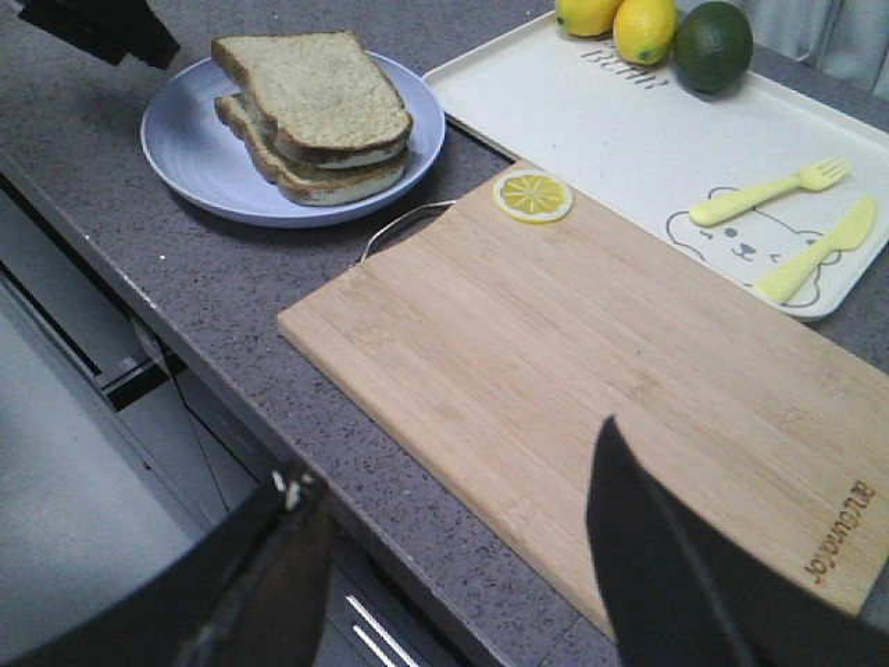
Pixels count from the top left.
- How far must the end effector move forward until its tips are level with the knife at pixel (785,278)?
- roughly 35.8 cm
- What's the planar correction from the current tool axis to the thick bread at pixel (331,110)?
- left: 8.4 cm, up: 3.7 cm
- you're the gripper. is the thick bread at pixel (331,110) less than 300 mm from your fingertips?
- no
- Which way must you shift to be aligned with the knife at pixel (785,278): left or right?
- right
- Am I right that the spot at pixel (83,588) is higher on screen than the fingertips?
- no
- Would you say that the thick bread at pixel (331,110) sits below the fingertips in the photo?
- no
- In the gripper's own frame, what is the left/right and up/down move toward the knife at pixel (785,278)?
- right: 23.2 cm, down: 7.1 cm
